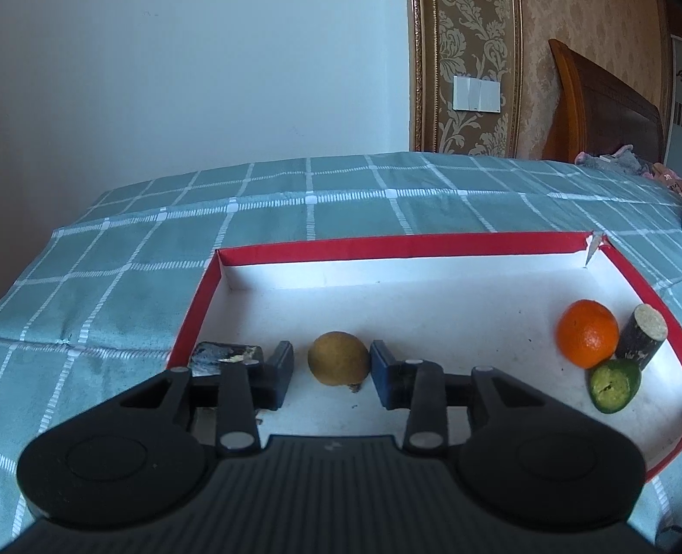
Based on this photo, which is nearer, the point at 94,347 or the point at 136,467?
the point at 136,467

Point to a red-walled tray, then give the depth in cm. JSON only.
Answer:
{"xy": [410, 246], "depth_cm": 21.8}

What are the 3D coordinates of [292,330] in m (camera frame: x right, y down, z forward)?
(-0.029, 0.032, 0.192)

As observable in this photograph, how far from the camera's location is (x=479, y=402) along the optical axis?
7.8 centimetres

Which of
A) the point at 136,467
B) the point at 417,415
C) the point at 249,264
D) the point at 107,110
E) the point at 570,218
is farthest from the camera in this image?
the point at 107,110

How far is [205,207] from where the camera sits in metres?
0.351

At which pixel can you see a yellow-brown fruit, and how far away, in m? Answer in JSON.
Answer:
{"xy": [338, 358], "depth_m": 0.147}

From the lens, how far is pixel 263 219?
1.054 feet

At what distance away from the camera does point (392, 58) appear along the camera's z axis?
2.039ft

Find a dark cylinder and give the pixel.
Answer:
(644, 337)

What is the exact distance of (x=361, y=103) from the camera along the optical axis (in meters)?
0.684

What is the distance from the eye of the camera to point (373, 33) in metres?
0.587

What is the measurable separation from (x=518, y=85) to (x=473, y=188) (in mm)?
642

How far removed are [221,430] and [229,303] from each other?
0.157 meters

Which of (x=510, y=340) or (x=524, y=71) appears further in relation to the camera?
(x=524, y=71)

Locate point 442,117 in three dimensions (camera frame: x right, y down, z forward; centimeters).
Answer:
(24.9, -38.5, 68.9)

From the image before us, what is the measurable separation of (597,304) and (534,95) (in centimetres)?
103.4

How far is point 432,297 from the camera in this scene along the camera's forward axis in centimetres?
21.2

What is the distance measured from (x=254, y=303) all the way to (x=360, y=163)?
316 millimetres

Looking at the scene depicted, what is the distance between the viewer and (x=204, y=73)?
1.724ft
